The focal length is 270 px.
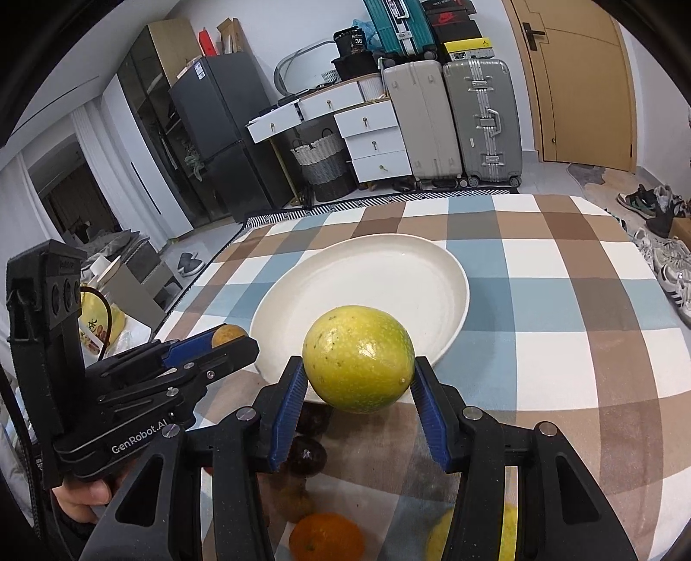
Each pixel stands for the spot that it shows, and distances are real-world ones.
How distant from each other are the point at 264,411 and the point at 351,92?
1.664 m

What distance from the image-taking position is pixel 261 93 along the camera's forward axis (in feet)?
5.888

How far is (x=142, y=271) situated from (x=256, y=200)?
1.212 m

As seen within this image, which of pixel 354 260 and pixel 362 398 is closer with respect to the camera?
pixel 362 398

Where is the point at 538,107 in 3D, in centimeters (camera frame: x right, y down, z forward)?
(139.3, -147.8, 128.3)

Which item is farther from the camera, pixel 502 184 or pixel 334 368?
pixel 502 184

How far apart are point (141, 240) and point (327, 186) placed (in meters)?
1.463

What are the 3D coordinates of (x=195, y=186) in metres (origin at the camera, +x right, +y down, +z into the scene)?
(-1.851, -1.273, 2.394)

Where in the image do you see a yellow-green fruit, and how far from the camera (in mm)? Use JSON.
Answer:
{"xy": [359, 358], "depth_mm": 104}

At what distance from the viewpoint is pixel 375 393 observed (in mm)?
105

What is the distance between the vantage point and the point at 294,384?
100 millimetres

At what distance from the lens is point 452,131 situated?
1.246 m

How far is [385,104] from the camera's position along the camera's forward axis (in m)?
1.208

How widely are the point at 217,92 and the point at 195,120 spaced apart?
1.325ft

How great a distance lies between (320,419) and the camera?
0.192 metres

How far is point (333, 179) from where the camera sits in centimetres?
178.3

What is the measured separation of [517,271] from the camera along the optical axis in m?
0.244

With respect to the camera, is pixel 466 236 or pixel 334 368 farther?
pixel 466 236
